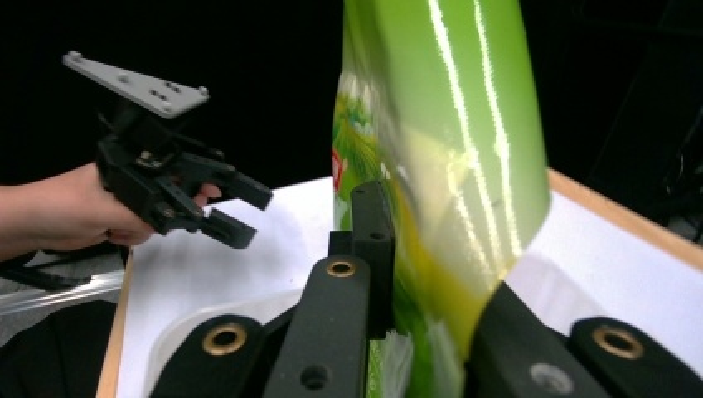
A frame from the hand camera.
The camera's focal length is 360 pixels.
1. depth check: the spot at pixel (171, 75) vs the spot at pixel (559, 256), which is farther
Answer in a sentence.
The spot at pixel (171, 75) is further away.
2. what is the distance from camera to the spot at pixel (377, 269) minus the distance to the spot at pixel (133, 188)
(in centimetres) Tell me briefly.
Approximately -18.0 centimeters.
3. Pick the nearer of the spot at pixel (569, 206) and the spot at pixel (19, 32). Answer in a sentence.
The spot at pixel (569, 206) is closest.
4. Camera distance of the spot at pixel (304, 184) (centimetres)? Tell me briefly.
49.9 centimeters from the camera.
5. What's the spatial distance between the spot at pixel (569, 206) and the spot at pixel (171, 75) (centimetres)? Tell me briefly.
Estimated: 64.0 centimeters.
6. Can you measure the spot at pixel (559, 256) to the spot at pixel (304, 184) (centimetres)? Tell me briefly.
Around 31.7 centimeters.
